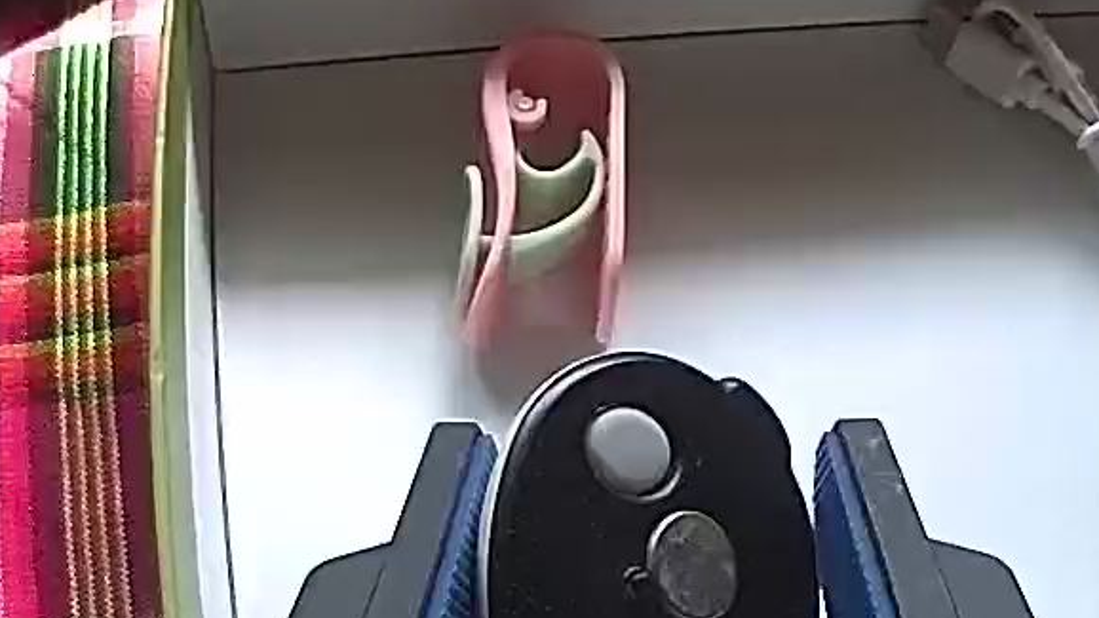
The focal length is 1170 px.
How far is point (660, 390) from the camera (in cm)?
11.4
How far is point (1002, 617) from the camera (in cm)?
8.6
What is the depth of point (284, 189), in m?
0.175
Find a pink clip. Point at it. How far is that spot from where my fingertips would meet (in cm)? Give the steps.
Where the fingertips would meet: at (650, 461), depth ≈ 13.1 cm
Pink clip: at (540, 215), depth ≈ 16.4 cm
Ahead = object depth - fingertip depth = 16.4 - 13.1 = 3.3 cm
Right of the fingertips ≈ -1.6 cm
Down from the fingertips ≈ -2.6 cm
Total distance = √(ahead² + right² + down²) = √(3.3² + (-1.6)² + (-2.6)²) = 4.5 cm
